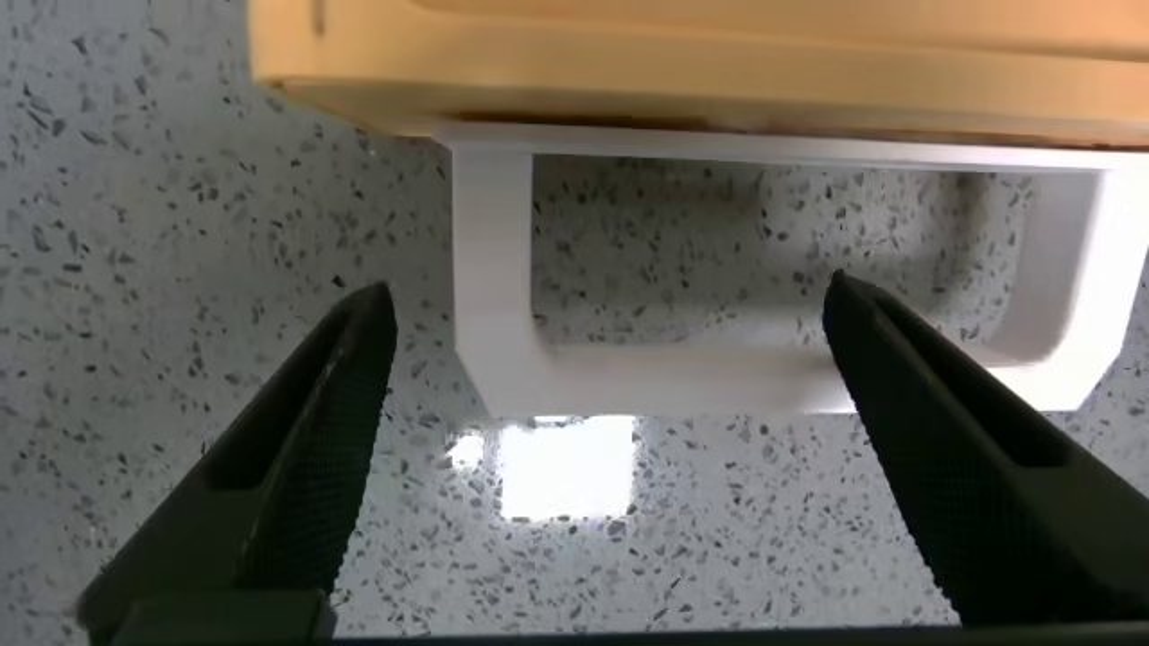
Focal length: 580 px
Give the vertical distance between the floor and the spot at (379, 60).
It's 7.9 centimeters up.

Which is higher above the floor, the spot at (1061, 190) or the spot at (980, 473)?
It's the spot at (980, 473).

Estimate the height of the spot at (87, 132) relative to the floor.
It's 0.0 centimeters up.

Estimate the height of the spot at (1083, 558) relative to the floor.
Its height is 10.4 centimeters.

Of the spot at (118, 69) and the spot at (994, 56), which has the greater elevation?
The spot at (994, 56) is higher.

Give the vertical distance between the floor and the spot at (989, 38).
Its height is 7.7 centimeters.

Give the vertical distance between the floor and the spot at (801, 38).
Its height is 7.8 centimeters.

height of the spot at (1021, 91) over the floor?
It's 7.9 centimeters up.

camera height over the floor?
The camera is at 15.2 centimeters.

